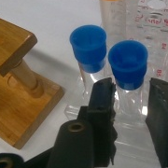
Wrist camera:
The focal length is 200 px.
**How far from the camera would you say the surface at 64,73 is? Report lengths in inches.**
9.0 in

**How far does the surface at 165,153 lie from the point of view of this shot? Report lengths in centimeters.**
7.3 cm

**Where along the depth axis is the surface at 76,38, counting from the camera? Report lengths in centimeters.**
9.2 cm

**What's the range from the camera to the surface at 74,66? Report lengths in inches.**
9.1 in

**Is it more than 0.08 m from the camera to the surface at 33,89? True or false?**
True

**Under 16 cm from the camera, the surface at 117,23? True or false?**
True

